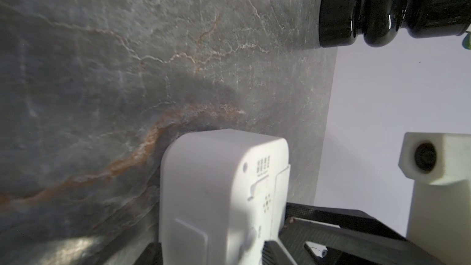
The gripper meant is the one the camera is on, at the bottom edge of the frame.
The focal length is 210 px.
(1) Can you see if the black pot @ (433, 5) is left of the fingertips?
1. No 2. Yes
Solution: 1.
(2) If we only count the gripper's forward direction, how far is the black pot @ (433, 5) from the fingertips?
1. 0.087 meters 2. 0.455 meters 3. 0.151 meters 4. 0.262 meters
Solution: 4.
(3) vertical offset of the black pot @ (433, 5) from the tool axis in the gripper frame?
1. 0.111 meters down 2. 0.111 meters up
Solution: 2.
